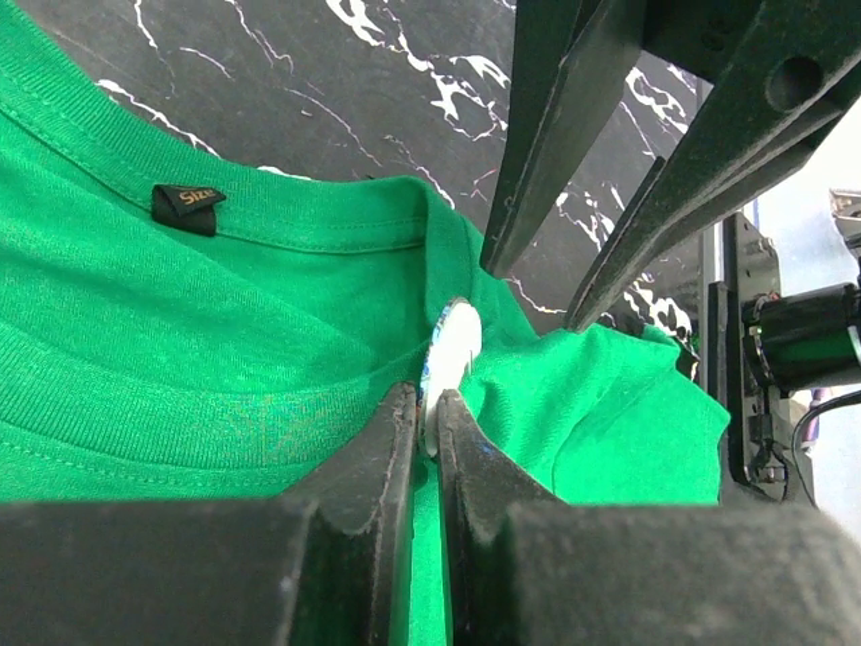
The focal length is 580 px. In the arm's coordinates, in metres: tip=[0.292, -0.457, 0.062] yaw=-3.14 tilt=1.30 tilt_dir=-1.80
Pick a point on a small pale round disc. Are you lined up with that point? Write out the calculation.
Small pale round disc: pixel (451, 353)
Going straight down, the gripper lands at: (353, 416)
Gap right in the image ≈ 0.000 m
Gap up in the image ≈ 0.010 m
Image right, in the arm's axes = (cos(yaw), sin(yaw)) = (cos(-3.14), sin(-3.14)) = (-1.000, -0.002)
Image up, in the arm's axes = (-sin(yaw), cos(yaw)) = (0.002, -1.000)
Move = gap right × image right + gap up × image up = 0.000 × (-1.000, -0.002) + 0.010 × (0.002, -1.000) = (0.000, -0.010) m
Goal = tip + move = (0.292, -0.457) + (0.000, -0.010) = (0.292, -0.467) m
Distance to move = √(0.000² + (-0.010)²) = 0.010 m
Lined up (within 0.02 m)? 0.010 < 0.02, so yes
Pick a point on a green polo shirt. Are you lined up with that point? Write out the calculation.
Green polo shirt: pixel (144, 325)
Going straight down, the gripper lands at: (353, 416)
Gap right in the image ≈ -0.062 m
Gap up in the image ≈ 0.014 m
Image right, in the arm's axes = (cos(yaw), sin(yaw)) = (cos(-3.14), sin(-3.14)) = (-1.000, -0.002)
Image up, in the arm's axes = (-sin(yaw), cos(yaw)) = (0.002, -1.000)
Move = gap right × image right + gap up × image up = -0.062 × (-1.000, -0.002) + 0.014 × (0.002, -1.000) = (0.062, -0.014) m
Goal = tip + move = (0.292, -0.457) + (0.062, -0.014) = (0.354, -0.471) m
Distance to move = √(0.062² + (-0.014)²) = 0.064 m
Lined up (within 0.02 m)? 0.064 ≥ 0.02, so no
